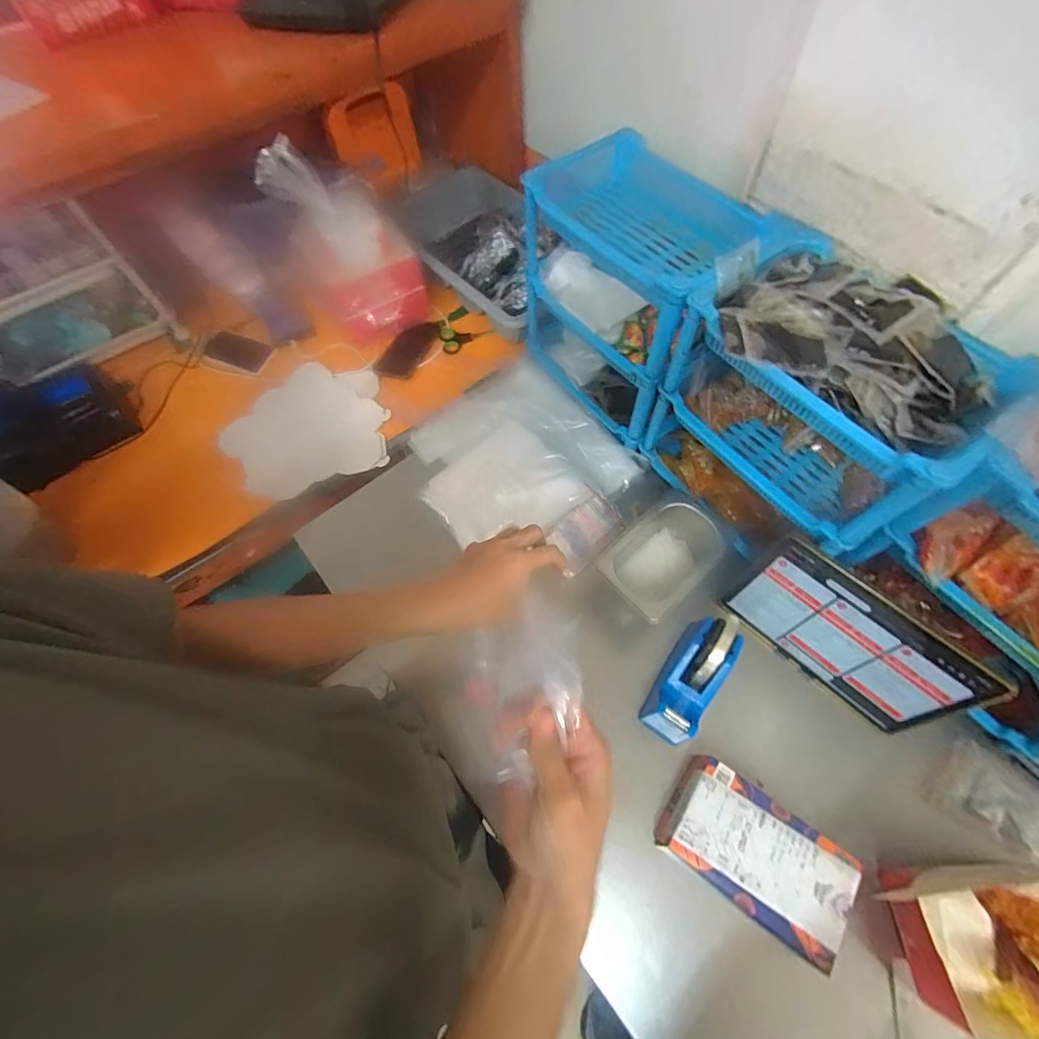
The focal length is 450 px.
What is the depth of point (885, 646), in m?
0.56
